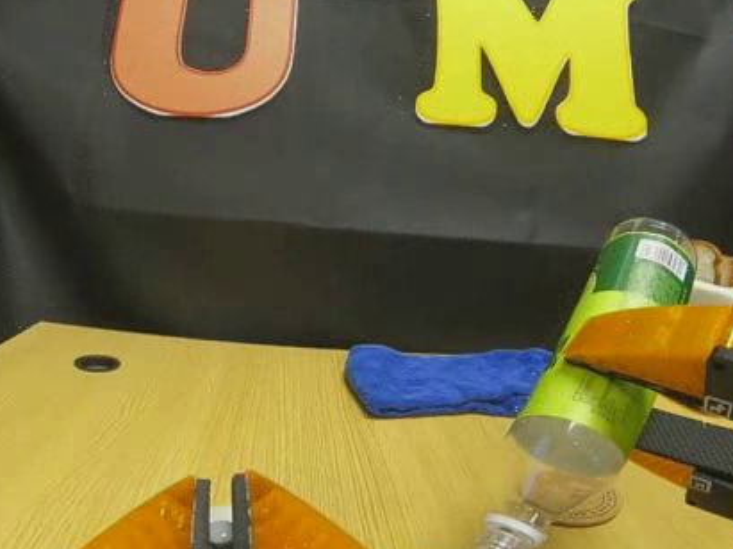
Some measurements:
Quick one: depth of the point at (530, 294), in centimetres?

around 76.7 centimetres

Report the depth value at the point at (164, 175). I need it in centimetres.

around 73.5 centimetres

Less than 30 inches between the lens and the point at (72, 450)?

yep

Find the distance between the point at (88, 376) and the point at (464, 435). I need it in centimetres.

around 38.7 centimetres

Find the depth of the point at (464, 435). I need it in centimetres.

around 51.9 centimetres

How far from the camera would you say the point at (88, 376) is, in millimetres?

around 535 millimetres

